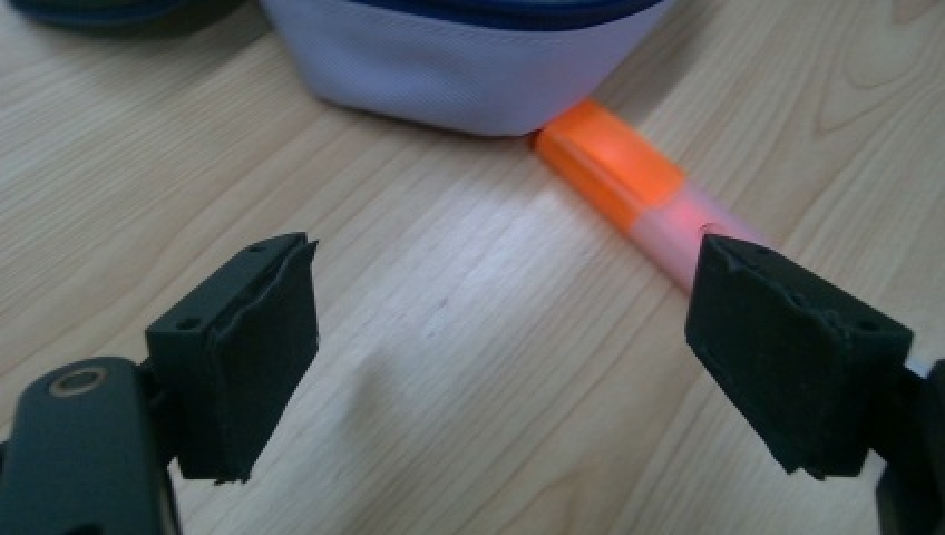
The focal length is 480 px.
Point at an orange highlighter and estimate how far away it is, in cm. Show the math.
Position in the image: (625, 177)
Edges: (616, 226), (672, 166)
Size in pixels = sqrt((672 - 616)^2 + (226 - 166)^2) = 82 px
Real size: about 2.3 cm
Depth = focal length * real size / size in pixels = 480 * 2.3 / 82 = 13.5 cm
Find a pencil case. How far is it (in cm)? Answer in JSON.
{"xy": [466, 65], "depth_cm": 13.3}
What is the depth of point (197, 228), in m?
0.14
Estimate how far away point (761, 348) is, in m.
0.08
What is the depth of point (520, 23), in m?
0.12
